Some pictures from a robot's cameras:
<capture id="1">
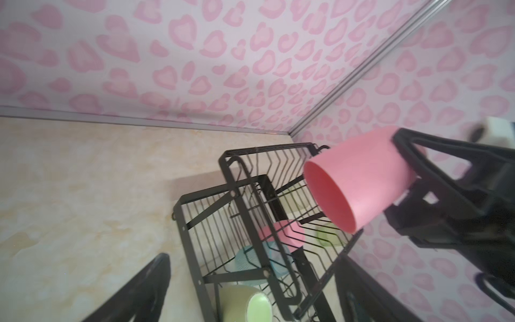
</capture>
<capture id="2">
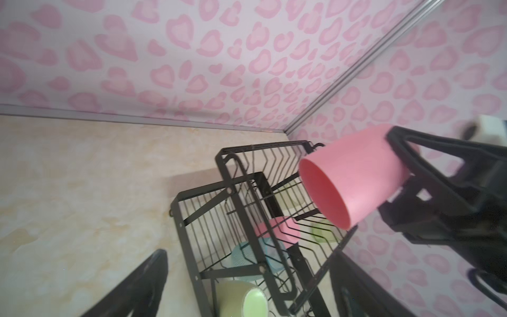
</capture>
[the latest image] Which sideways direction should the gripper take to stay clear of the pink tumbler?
left
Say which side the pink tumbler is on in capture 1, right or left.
right
